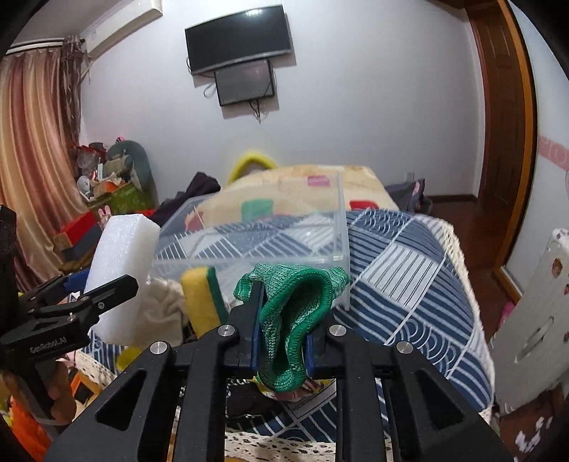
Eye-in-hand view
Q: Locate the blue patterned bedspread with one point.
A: (409, 270)
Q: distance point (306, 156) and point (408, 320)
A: 1517 mm.
